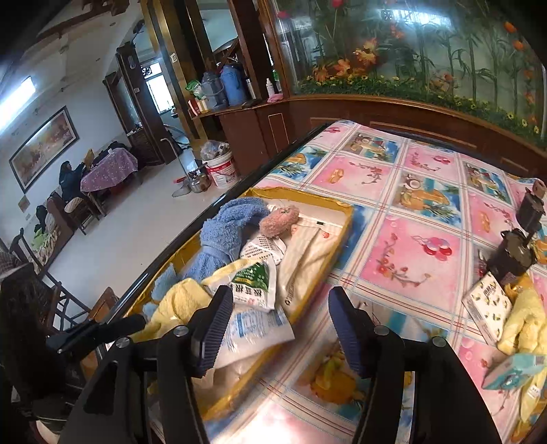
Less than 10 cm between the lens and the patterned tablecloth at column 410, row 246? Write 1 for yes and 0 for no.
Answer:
0
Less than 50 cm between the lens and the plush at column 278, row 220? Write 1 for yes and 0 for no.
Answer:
1
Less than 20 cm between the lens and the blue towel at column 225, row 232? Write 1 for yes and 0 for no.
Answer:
0
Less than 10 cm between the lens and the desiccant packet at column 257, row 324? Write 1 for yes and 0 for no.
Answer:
0
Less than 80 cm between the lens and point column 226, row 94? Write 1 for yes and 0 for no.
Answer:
0
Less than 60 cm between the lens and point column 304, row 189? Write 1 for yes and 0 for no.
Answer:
1
